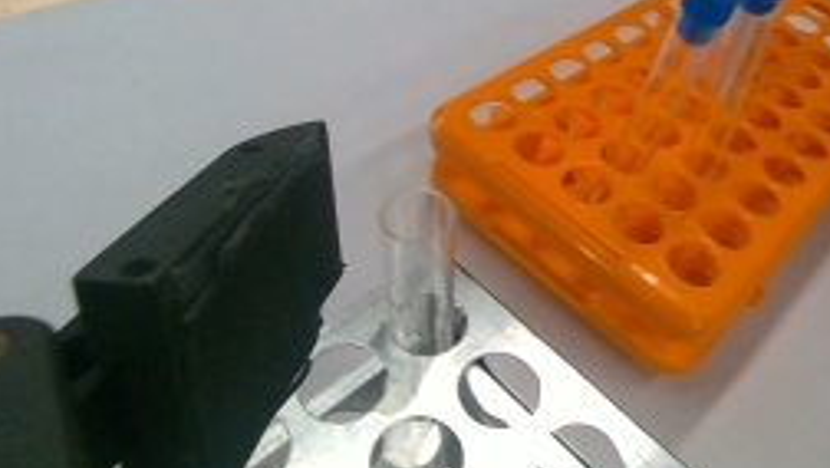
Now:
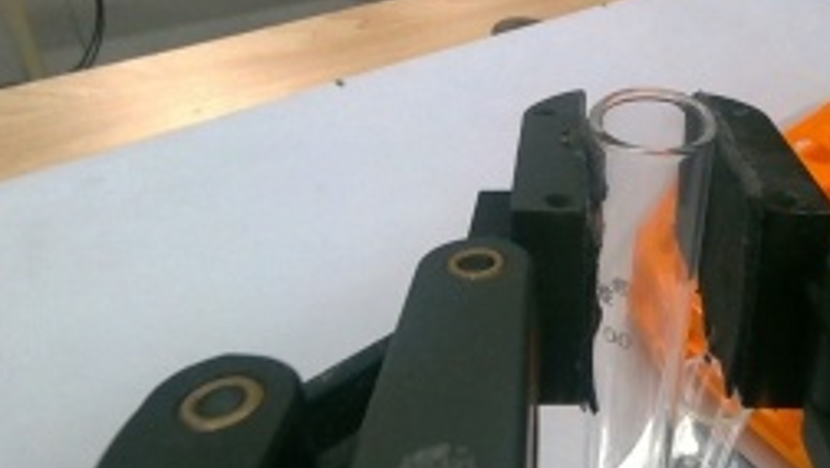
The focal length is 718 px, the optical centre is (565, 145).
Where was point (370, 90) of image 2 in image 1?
out of view
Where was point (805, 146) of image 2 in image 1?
[625, 31]
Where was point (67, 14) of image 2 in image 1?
out of view
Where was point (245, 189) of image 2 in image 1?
[50, 85]
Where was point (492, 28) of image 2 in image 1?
out of view
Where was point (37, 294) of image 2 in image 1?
out of view
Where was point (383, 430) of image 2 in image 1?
on the gripper
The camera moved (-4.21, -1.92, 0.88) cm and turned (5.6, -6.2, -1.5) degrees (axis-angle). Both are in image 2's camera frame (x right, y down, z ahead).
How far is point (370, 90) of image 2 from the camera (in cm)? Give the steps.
Match in image 1: out of view, so can't triangulate
Depth ~ 38.0 cm
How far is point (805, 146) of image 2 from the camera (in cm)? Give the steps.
Match in image 1: (625, 31)
Lens distortion: small
Corrected for the turn = (625, 31) rotated by (-5.6, 6.2, 1.5) degrees = (705, 104)
Disparity in x = 705 - 805 = -100 px
Pixels from centre = 705 - 565 = 140 px
Depth = (focal length * move right - pixels from centre * move ahead) / disparity = (718 * (-4.21) - 140 * 0.88) / (-100) = (-3022.78 - 123.2) / (-100) = -3145.98 / (-100) = 31.5 cm
